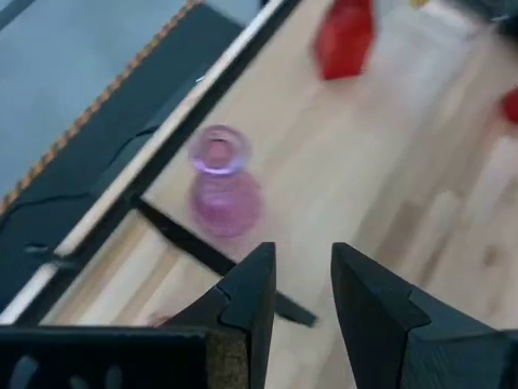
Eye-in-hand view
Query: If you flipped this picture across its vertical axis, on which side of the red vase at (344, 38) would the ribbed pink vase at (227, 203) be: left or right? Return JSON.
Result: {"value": "right"}
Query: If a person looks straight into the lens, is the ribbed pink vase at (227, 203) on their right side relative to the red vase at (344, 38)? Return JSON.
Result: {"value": "yes"}
